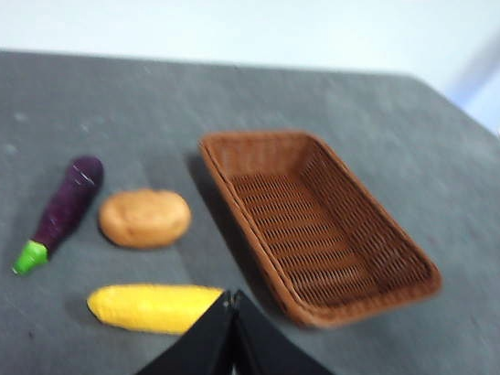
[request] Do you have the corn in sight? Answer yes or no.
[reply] Yes
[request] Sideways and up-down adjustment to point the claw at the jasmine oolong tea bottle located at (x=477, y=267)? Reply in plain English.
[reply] I can't see the jasmine oolong tea bottle here.
